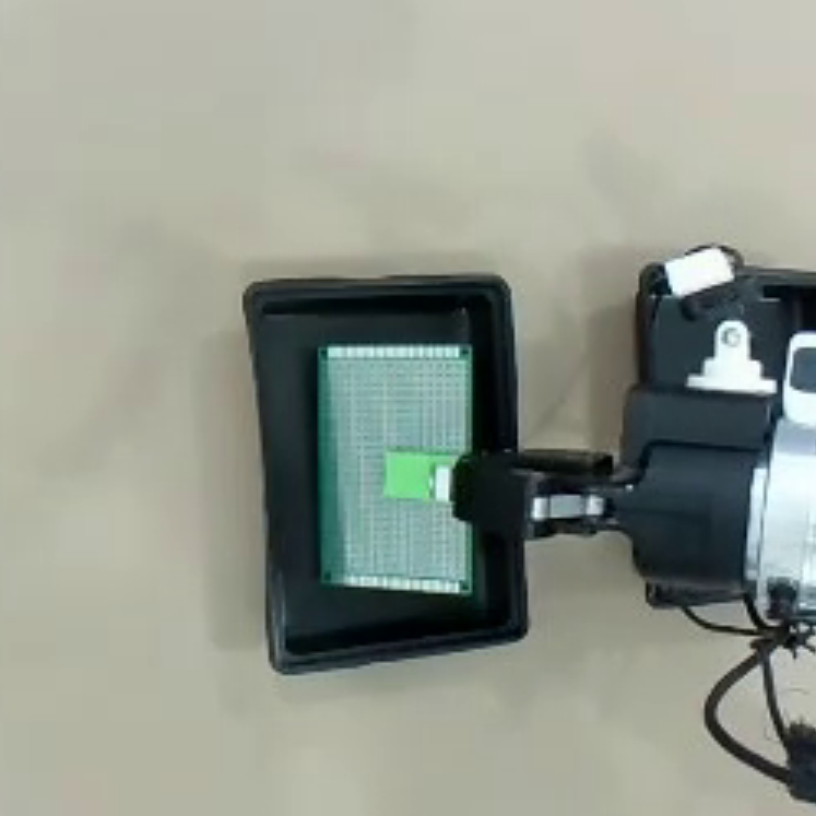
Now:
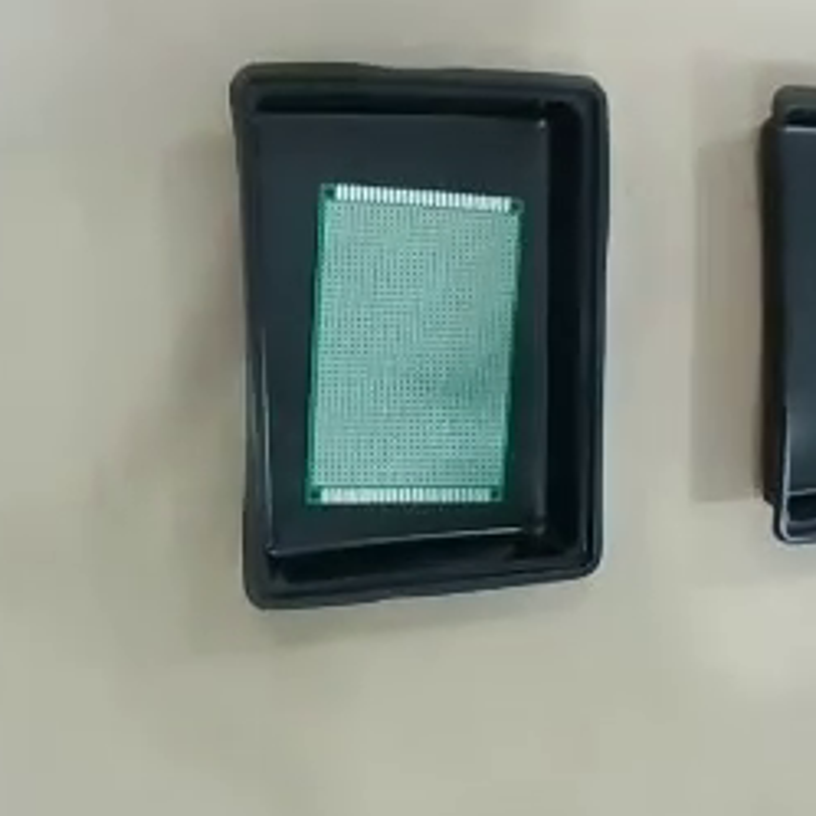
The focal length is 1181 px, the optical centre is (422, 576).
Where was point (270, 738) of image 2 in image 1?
[291, 778]
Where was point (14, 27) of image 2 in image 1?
[85, 251]
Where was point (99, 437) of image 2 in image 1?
[158, 551]
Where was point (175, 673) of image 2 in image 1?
[218, 728]
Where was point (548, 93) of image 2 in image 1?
[467, 288]
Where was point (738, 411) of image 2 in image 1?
hidden
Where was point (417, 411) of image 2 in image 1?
[389, 524]
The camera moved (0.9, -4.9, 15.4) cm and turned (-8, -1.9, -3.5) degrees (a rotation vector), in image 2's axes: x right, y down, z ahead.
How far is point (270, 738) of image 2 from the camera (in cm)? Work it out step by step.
Match in image 1: (291, 778)
Lens distortion: small
With the camera's turn undone = (291, 778) rotated by (8, 1.9, 3.5) degrees = (325, 604)
Shift in y = 604 − 738 = -134 px
Pixels from centre = 604 − 576 = 28 px
Depth = (focal length × move down − pixels from centre × move ahead) ÷ shift = (1181 × (-4.9) − 28 × 15.4) ÷ (-134) = (-5786.9 − 431.2) ÷ (-134) = -6218.1 ÷ (-134) = 46.4 cm
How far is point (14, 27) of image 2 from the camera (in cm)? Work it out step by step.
Match in image 1: (85, 251)
Lens distortion: too large to triangulate
Depth by eye ≈ 36.5 cm
